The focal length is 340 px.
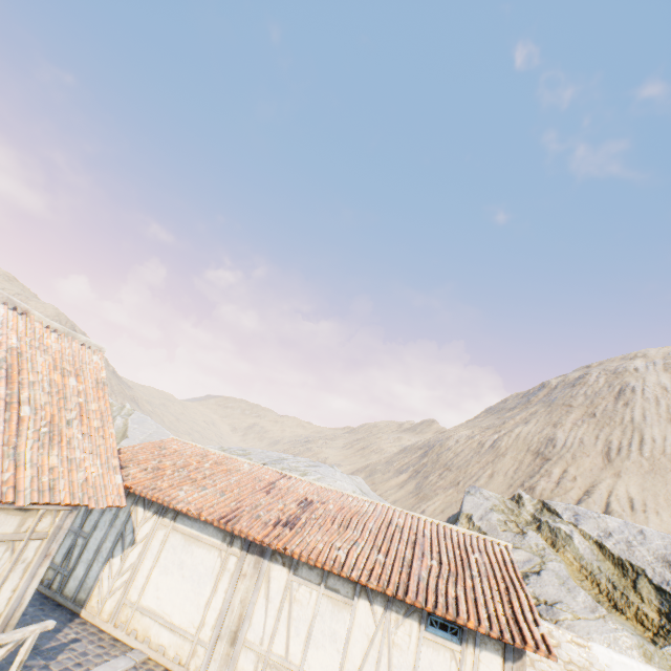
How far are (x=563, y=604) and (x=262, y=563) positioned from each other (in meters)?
10.0

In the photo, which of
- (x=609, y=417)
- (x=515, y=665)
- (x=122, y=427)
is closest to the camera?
(x=515, y=665)

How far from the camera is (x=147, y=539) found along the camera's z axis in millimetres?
8797

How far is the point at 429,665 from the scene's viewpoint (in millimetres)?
6559

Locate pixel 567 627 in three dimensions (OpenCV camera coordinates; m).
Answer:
(6.85, 8.61, 9.89)

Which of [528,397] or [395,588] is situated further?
[528,397]

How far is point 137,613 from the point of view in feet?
26.5

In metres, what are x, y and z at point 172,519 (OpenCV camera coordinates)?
(-4.32, 4.88, 8.90)

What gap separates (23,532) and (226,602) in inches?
182

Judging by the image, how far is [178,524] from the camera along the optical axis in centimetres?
884

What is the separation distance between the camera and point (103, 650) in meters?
7.34

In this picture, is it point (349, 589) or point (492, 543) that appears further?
point (492, 543)

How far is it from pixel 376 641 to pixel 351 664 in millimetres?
656

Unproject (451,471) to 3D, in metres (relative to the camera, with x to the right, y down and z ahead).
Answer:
(16.97, 19.89, 49.16)

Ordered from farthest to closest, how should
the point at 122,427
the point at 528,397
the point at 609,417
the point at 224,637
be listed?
the point at 528,397 > the point at 609,417 > the point at 122,427 > the point at 224,637

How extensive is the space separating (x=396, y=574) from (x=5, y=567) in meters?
6.81

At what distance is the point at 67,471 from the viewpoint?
238 inches

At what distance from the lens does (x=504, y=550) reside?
30.3ft

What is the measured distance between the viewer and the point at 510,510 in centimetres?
1781

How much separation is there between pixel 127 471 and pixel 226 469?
290cm

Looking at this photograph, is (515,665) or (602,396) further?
(602,396)

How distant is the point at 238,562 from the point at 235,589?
55 centimetres

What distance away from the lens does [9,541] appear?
202 inches
